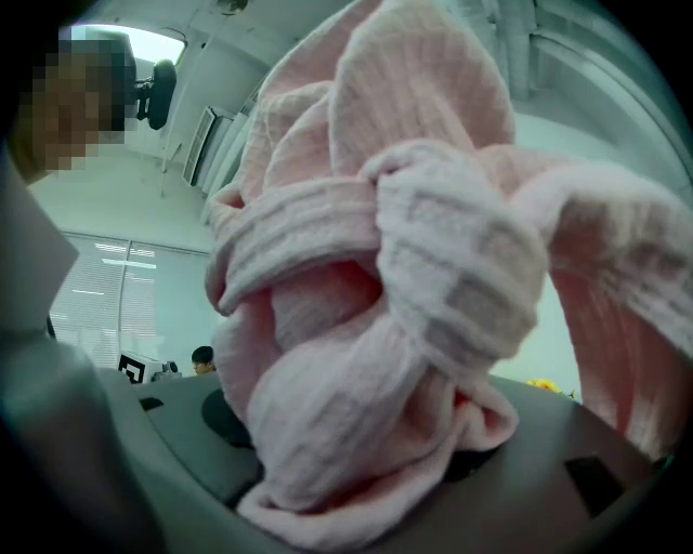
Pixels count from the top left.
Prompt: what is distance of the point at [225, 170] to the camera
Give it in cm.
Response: 122cm

